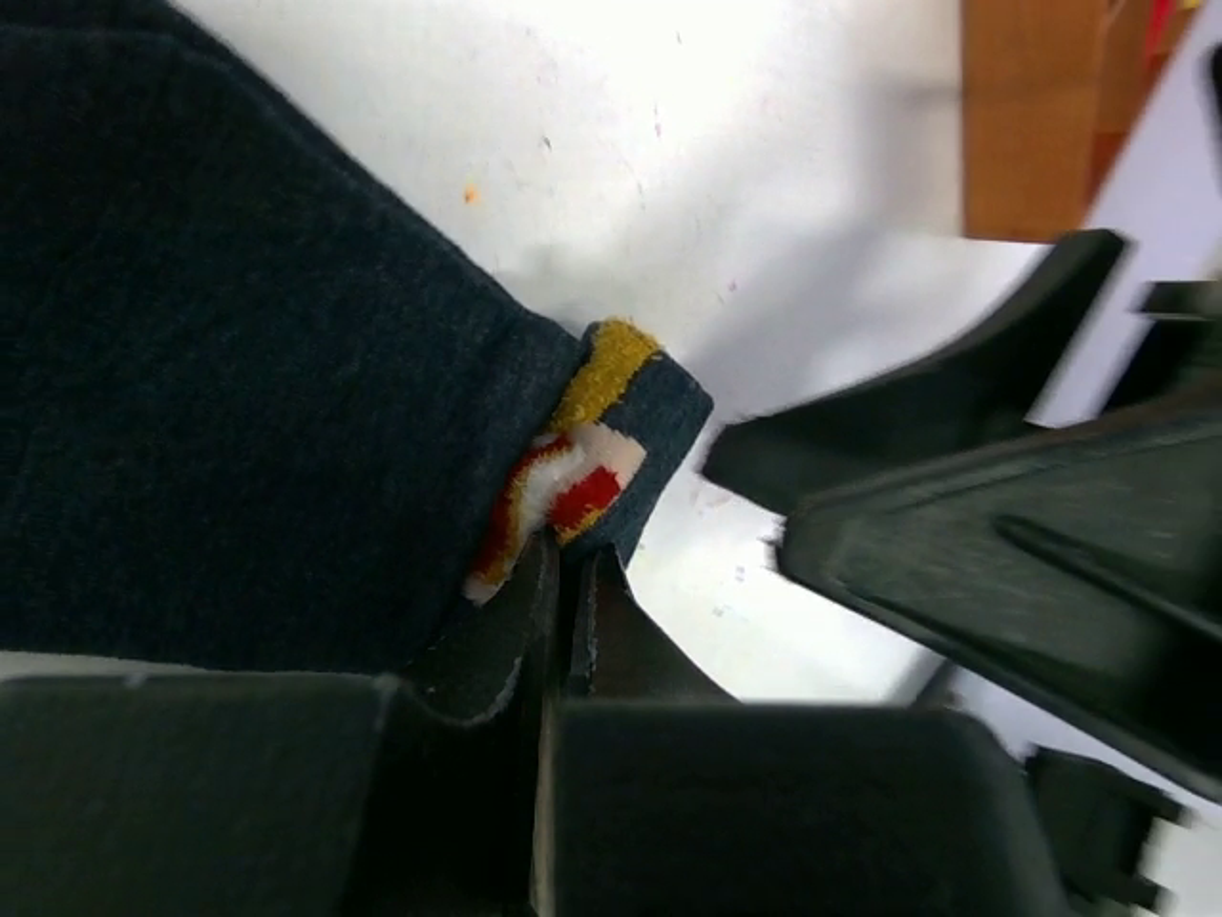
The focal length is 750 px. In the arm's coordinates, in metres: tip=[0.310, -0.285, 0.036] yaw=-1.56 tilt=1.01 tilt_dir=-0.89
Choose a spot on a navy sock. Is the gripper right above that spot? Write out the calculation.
Navy sock: at (251, 344)
Spot straight below the gripper: (505, 524)
Offset right in the picture ≈ -0.051 m
Offset up in the picture ≈ 0.047 m
Picture right, in the arm's axes = (cos(yaw), sin(yaw)) = (cos(-1.56), sin(-1.56)) = (0.011, -1.000)
Picture up, in the arm's axes = (-sin(yaw), cos(yaw)) = (1.000, 0.011)
Move = offset right · picture right + offset up · picture up = -0.051 · (0.011, -1.000) + 0.047 · (1.000, 0.011) = (0.046, 0.052) m
Goal = tip + move = (0.310, -0.285) + (0.046, 0.052) = (0.356, -0.233) m
Length of the move = √(0.046² + 0.052²) = 0.069 m
Lined up (within 0.02 m)? 0.069 ≥ 0.02, so no
